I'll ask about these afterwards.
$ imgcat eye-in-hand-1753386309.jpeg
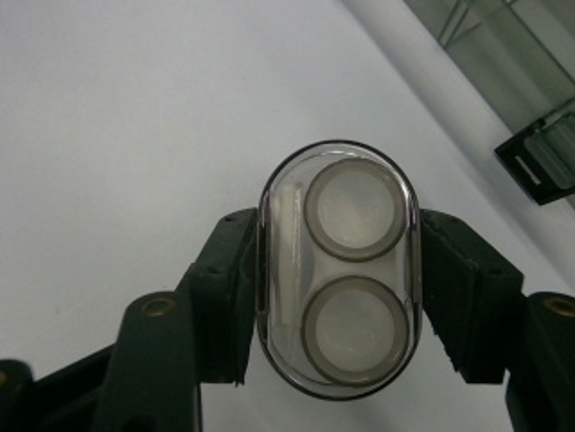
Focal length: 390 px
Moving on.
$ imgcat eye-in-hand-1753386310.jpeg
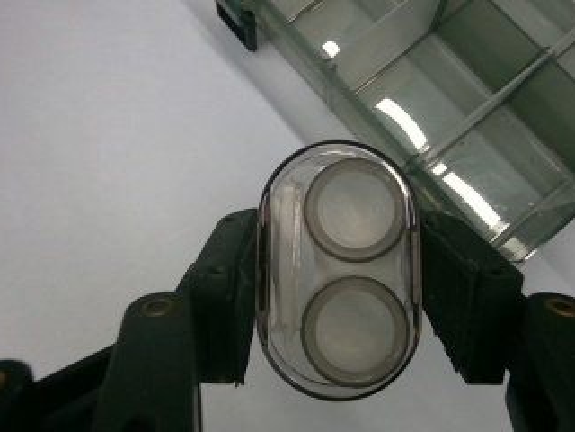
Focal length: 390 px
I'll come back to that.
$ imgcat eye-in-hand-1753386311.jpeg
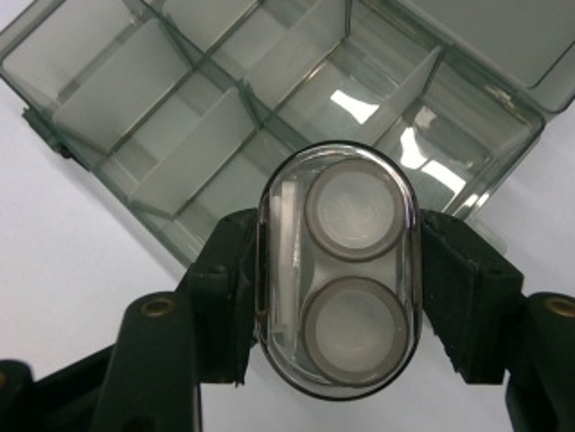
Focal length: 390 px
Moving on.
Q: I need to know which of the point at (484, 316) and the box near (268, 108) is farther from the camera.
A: I'd go with the box near (268, 108).
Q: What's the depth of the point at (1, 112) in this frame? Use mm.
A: Estimated at 216 mm.
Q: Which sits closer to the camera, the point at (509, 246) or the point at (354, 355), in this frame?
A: It's the point at (354, 355).
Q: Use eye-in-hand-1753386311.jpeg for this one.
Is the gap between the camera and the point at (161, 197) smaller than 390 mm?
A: yep
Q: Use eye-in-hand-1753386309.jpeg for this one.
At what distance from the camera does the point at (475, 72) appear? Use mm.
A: I'd estimate 145 mm.
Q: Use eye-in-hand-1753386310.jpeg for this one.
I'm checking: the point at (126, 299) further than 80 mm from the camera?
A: yep
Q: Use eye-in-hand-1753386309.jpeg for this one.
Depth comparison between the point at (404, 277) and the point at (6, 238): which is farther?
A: Farther: the point at (6, 238)
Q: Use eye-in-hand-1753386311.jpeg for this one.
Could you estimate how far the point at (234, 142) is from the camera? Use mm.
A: Close to 183 mm.
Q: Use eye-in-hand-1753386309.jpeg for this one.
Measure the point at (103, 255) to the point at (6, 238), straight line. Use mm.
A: About 39 mm apart.
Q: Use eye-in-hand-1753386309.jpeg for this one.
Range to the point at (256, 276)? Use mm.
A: It's 89 mm away.
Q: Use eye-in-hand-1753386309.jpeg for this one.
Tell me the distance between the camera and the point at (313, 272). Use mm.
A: The camera is 83 mm from the point at (313, 272).
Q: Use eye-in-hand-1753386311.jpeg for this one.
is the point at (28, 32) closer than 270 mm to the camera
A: yep
